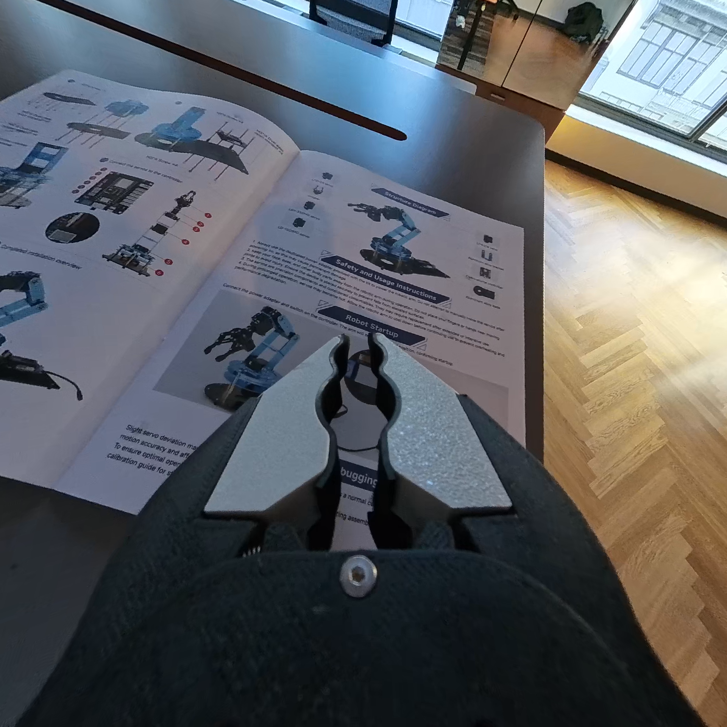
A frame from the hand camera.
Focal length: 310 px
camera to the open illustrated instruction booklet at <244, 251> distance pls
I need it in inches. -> 7.8
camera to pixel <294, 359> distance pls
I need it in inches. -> 6.8
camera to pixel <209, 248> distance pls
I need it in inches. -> 7.5
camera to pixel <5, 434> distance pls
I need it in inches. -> 4.8
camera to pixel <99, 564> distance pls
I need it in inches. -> 4.6
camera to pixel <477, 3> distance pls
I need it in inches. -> 72.3
